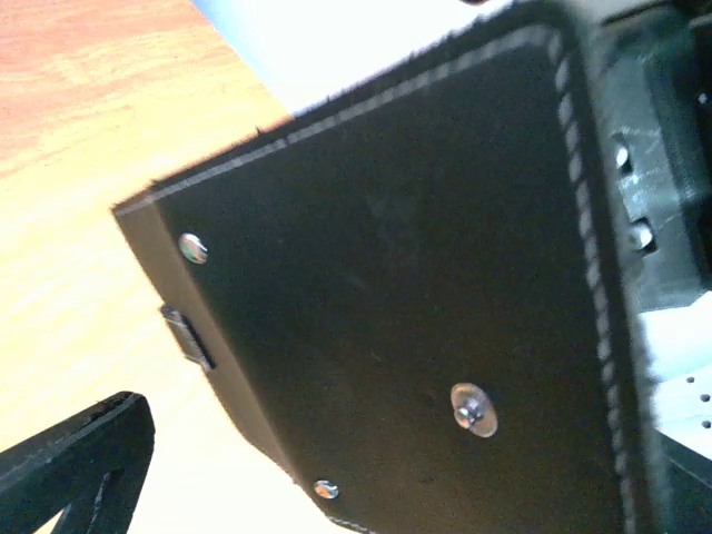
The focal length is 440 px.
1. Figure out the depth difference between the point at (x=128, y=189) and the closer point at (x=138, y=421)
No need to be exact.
0.35m
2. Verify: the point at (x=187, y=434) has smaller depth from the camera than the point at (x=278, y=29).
yes
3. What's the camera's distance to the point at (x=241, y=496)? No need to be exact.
0.38m
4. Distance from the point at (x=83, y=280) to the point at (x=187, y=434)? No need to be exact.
0.16m
